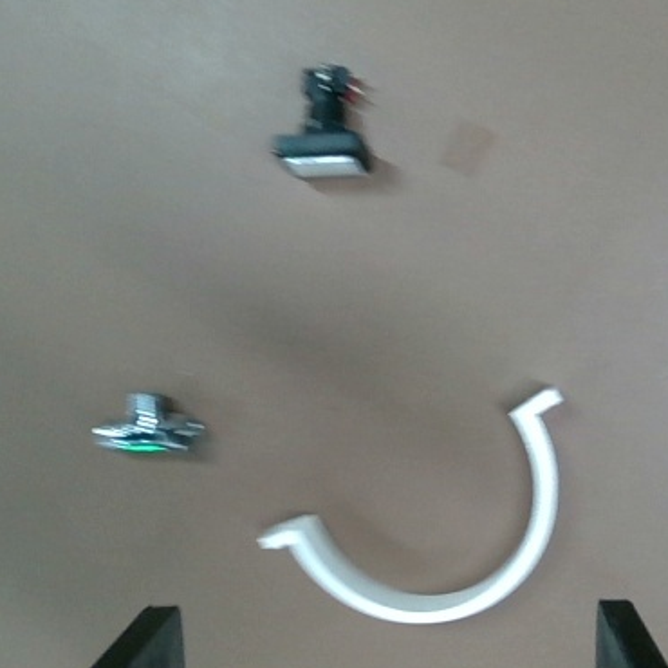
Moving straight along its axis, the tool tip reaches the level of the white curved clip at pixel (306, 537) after 24.9 centimeters.
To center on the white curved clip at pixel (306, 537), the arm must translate left.
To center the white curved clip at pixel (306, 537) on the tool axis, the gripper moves 6.9 centimeters left and 6.9 centimeters down.
